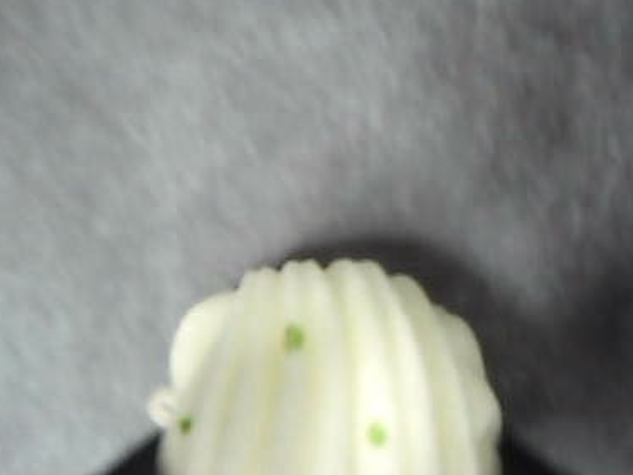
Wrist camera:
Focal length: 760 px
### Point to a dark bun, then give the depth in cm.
I don't see a dark bun.

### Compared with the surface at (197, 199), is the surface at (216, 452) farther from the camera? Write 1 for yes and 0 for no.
0

